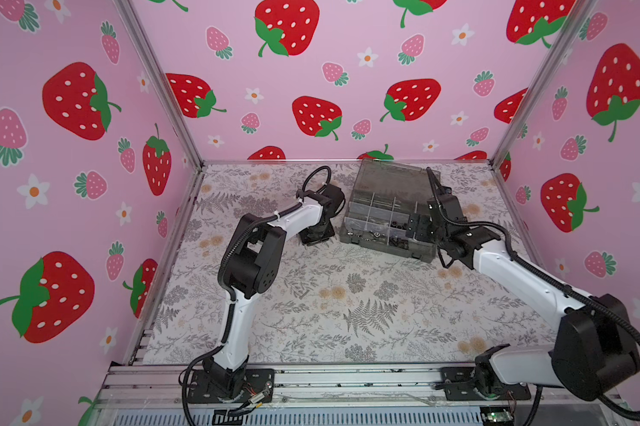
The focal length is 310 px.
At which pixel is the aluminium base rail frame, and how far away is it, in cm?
(351, 397), 74.4 cm
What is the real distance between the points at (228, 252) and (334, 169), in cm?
69.4
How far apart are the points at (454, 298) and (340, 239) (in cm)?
37.3
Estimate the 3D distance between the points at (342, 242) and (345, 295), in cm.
17.1
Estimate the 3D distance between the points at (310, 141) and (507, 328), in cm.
86.2
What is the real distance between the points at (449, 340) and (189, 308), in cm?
71.1
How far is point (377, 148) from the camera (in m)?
1.234
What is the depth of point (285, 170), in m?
1.211
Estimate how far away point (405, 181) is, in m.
1.179
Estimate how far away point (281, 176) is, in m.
1.190
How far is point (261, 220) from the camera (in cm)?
60.4
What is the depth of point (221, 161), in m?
1.265
